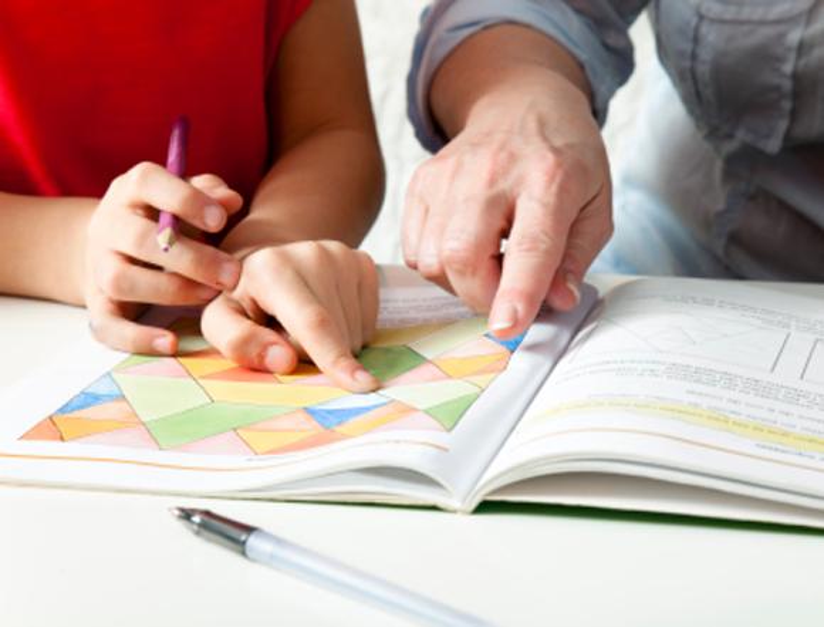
> Roughly how far is the silver pen barrel at (216, 528) from the purple pencil at (176, 171) in the actual scene? In centimetres, please. Spell it out.
twenty-two centimetres
> Roughly how far is the surface at (716, 23) from the pen on table at (320, 570) in the actual scene? In centimetres, please. Spell it out.
forty-nine centimetres
> Roughly how far is the surface at (85, 128) from the surface at (34, 319) in the actual scene? In centimetres, please. Spell it out.
sixteen centimetres
> depth from camera for the purple pencil
In centimetres, please. Spell it out.
seventy-three centimetres
> Need to know how much deeper the surface at (85, 128) is than the silver pen barrel at (216, 528). In centimetres, please. Spell it out.
thirty-six centimetres
> nearer the camera? the pen on table at (320, 570) or the surface at (40, 22)
the pen on table at (320, 570)
